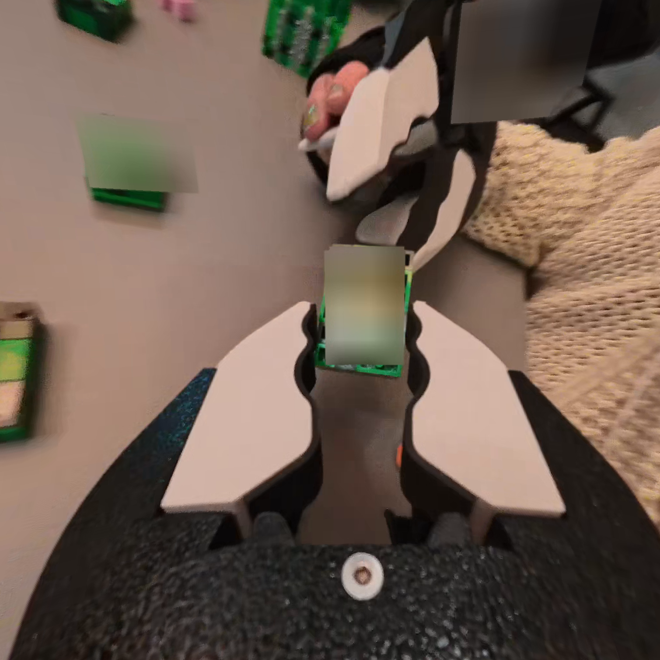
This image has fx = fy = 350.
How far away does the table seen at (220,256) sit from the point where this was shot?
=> Around 0.208 meters.
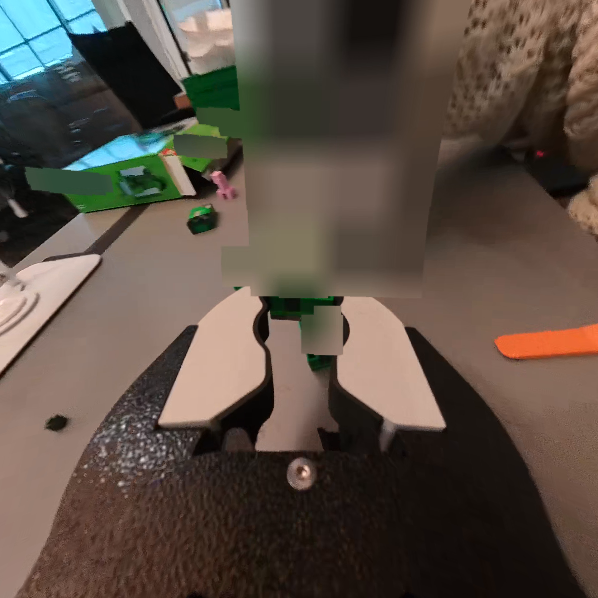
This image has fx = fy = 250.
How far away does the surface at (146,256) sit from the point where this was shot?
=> Around 0.350 meters.
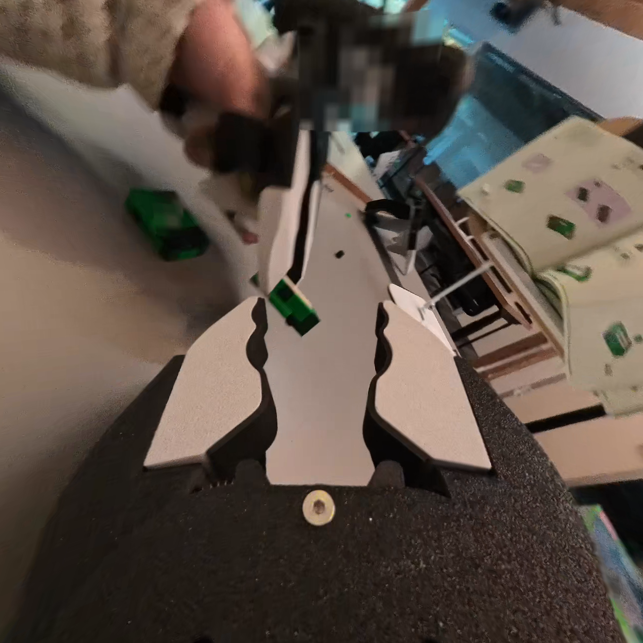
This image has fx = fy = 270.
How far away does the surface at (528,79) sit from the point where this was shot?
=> Around 3.770 meters.
